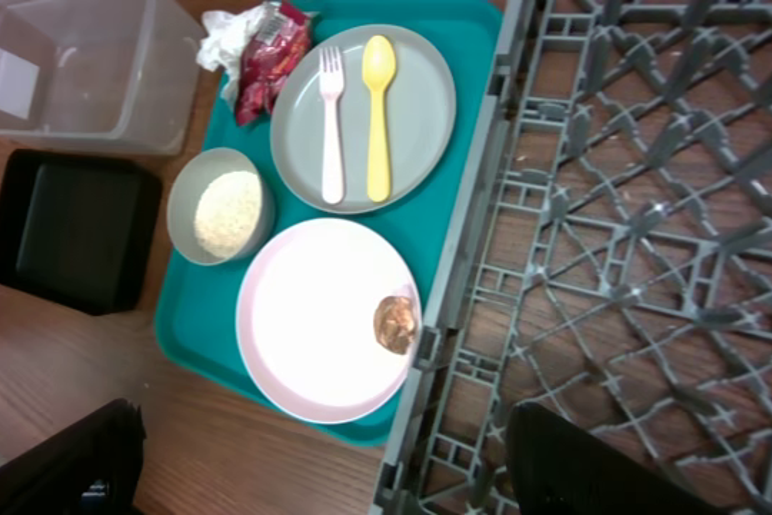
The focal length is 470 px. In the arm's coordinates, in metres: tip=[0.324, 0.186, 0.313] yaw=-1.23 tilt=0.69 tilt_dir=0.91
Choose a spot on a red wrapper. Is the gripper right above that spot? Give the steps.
Red wrapper: pixel (278, 47)
Where the gripper would land: (481, 347)
Gap right in the picture ≈ -0.174 m
Gap up in the picture ≈ 0.284 m
Picture right, in the arm's axes = (cos(yaw), sin(yaw)) = (cos(-1.23), sin(-1.23)) = (0.334, -0.942)
Picture up, in the arm's axes = (-sin(yaw), cos(yaw)) = (0.942, 0.334)
Move = gap right × picture right + gap up × picture up = -0.174 × (0.334, -0.942) + 0.284 × (0.942, 0.334) = (0.209, 0.259) m
Target = tip + move = (0.324, 0.186) + (0.209, 0.259) = (0.533, 0.445) m
Length of the move = √(0.209² + 0.259²) = 0.333 m
Lined up (within 0.02 m)? 0.333 ≥ 0.02, so no
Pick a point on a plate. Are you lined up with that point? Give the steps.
Plate: pixel (421, 90)
Where the gripper would land: (481, 347)
Gap right in the picture ≈ -0.045 m
Gap up in the picture ≈ 0.233 m
Picture right, in the arm's axes = (cos(yaw), sin(yaw)) = (cos(-1.23), sin(-1.23)) = (0.334, -0.942)
Picture up, in the arm's axes = (-sin(yaw), cos(yaw)) = (0.942, 0.334)
Move = gap right × picture right + gap up × picture up = -0.045 × (0.334, -0.942) + 0.233 × (0.942, 0.334) = (0.204, 0.120) m
Target = tip + move = (0.324, 0.186) + (0.204, 0.120) = (0.528, 0.306) m
Length of the move = √(0.204² + 0.120²) = 0.237 m
Lined up (within 0.02 m)? 0.237 ≥ 0.02, so no
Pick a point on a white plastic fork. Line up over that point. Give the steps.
White plastic fork: pixel (332, 57)
Where the gripper would land: (481, 347)
Gap right in the picture ≈ -0.130 m
Gap up in the picture ≈ 0.282 m
Picture right, in the arm's axes = (cos(yaw), sin(yaw)) = (cos(-1.23), sin(-1.23)) = (0.334, -0.942)
Picture up, in the arm's axes = (-sin(yaw), cos(yaw)) = (0.942, 0.334)
Move = gap right × picture right + gap up × picture up = -0.130 × (0.334, -0.942) + 0.282 × (0.942, 0.334) = (0.222, 0.217) m
Target = tip + move = (0.324, 0.186) + (0.222, 0.217) = (0.546, 0.403) m
Length of the move = √(0.222² + 0.217²) = 0.310 m
Lined up already (within 0.02 m)? 0.310 ≥ 0.02, so no
